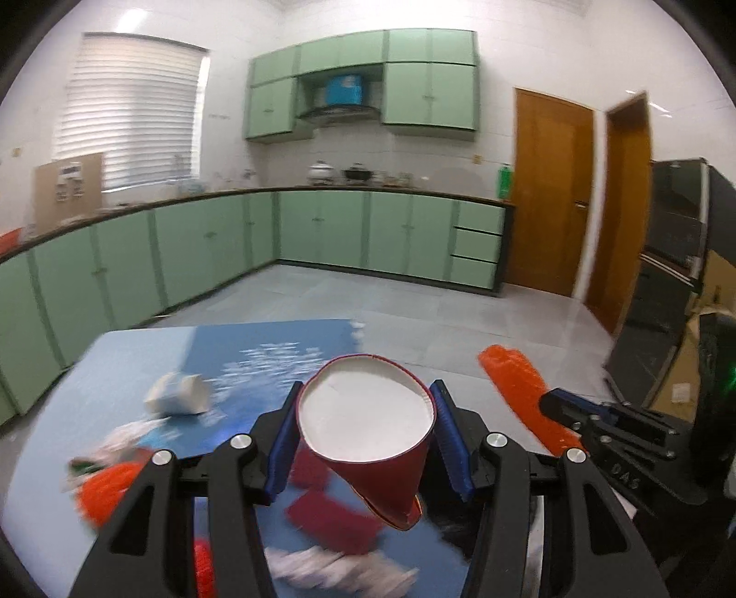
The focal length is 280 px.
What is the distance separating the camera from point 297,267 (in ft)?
8.521

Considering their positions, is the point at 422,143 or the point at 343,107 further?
the point at 422,143

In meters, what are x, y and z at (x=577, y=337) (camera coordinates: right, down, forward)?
(1.472, 0.169, 1.575)

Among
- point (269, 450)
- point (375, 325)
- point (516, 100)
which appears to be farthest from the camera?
point (516, 100)

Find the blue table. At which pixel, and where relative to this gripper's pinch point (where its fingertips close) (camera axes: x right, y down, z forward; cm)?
[138,368], offset (-39.6, 6.1, 23.0)

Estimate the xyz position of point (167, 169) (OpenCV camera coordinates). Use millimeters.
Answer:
(-1653, -1186, 1662)

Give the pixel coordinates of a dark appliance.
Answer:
(676, 258)

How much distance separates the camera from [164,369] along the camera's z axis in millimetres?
375

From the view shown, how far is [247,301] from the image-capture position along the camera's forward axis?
1855mm

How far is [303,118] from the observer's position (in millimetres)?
2159

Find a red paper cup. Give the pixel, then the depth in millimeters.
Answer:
(368, 430), 93 millimeters

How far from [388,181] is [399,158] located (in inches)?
17.80

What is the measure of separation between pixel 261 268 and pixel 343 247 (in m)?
0.828

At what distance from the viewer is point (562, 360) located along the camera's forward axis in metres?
1.323

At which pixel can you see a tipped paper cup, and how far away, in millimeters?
[177,400], 276 millimeters

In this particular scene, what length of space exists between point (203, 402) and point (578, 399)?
398 millimetres

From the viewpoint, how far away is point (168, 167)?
1.666 m

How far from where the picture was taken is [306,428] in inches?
3.62

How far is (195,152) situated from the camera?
6.125ft

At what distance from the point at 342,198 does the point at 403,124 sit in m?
0.825

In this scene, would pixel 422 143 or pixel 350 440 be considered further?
pixel 422 143
